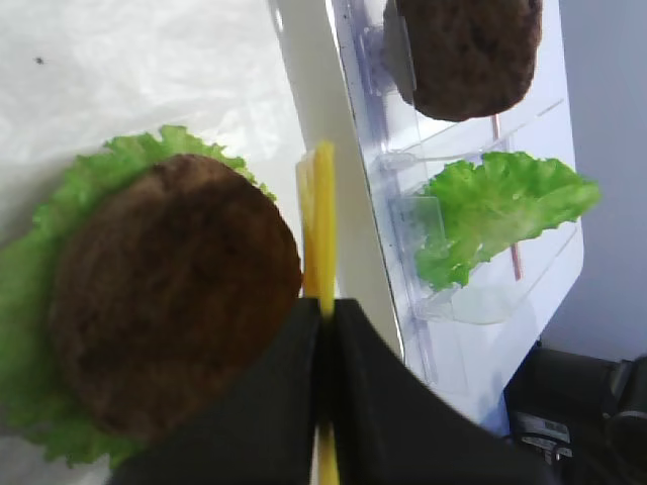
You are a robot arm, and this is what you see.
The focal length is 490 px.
**What depth does the camera see pixel (366, 32) at, in cm? A rough figure will do. Spell it out.**
Twenty-eight centimetres

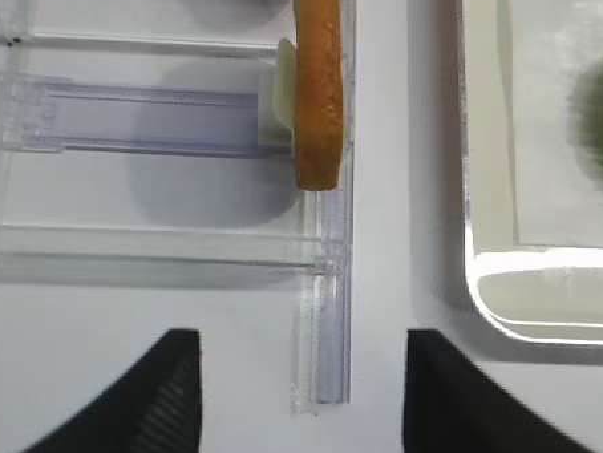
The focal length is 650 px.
**What depth does the camera see pixel (32, 1) at, in cm? A rough figure will do. Spell it out.**
Thirty-six centimetres

